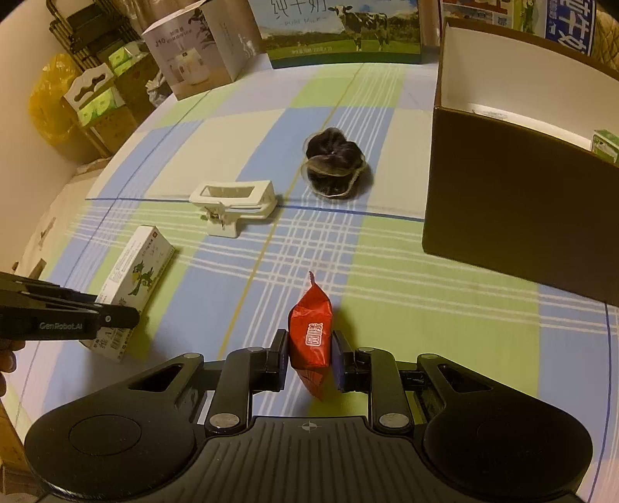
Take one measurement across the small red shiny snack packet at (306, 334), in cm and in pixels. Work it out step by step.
Physical size: about 1.9 cm
Edges: (289, 334), (330, 336)
Size in pixels = sqrt((330 - 289)^2 + (336 - 334)^2) = 41 px
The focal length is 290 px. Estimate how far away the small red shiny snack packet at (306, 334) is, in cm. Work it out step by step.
Distance = focal length * physical size / size in pixels = 290 * 1.9 / 41 = 13.4 cm
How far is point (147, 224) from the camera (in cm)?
30.5
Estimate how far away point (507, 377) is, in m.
0.143
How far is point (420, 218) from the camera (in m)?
0.220
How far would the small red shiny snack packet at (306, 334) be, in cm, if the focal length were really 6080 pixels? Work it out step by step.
Distance = focal length * physical size / size in pixels = 6080 * 1.9 / 41 = 281.8 cm
